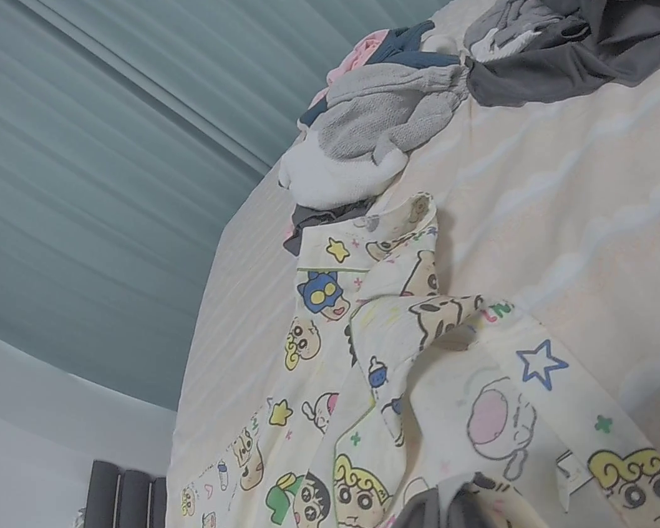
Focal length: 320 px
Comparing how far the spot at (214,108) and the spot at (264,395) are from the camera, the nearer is the spot at (264,395).
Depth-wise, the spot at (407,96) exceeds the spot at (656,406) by 12.2 in.
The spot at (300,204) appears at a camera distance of 16.7 in.
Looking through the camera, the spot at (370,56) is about 17.7 in away.
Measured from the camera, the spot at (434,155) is 13.4 in away.
